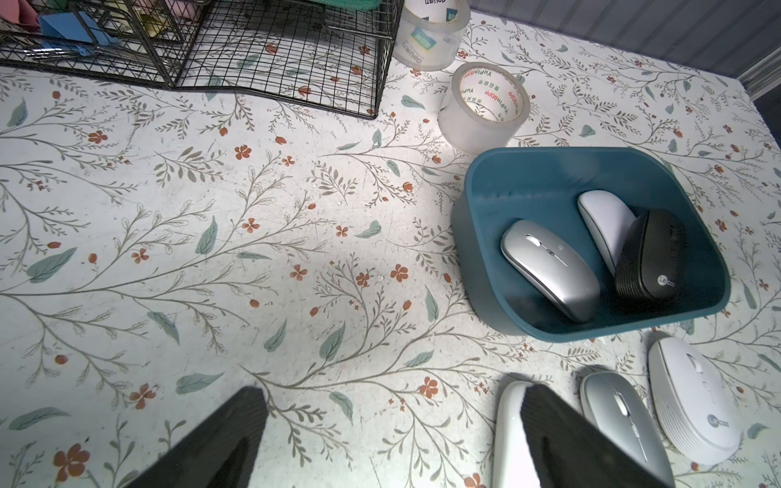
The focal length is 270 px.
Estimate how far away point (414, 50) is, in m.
0.35
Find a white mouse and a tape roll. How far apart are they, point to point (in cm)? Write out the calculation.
White mouse: at (608, 217), depth ~ 30.4 cm
Tape roll: at (492, 105), depth ~ 35.7 cm
Gap across the image ~ 17.9 cm
Depth gap = 35.7 - 30.4 = 5.3 cm
Distance = sqrt(gap across the image**2 + depth gap**2) = sqrt(17.9**2 + 5.3**2) = 18.7 cm
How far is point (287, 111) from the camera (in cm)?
30.7
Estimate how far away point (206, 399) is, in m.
0.20
